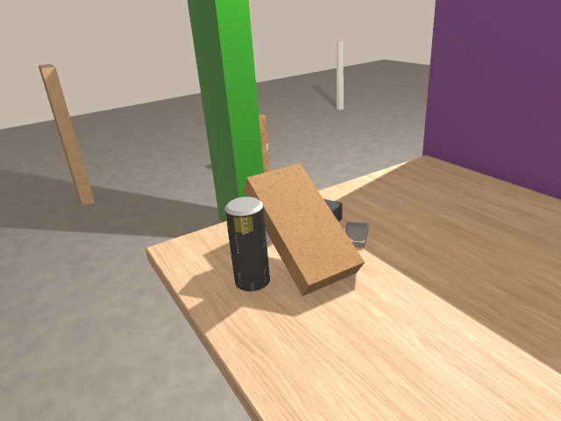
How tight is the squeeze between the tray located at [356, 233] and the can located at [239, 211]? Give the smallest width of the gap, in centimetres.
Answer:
14.4
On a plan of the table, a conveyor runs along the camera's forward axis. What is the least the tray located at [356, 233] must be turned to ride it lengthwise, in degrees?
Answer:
18
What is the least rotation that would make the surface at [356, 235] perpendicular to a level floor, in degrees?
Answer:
90
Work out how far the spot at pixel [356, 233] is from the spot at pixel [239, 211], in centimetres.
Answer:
26.7
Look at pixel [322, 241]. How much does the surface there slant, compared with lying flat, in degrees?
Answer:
32
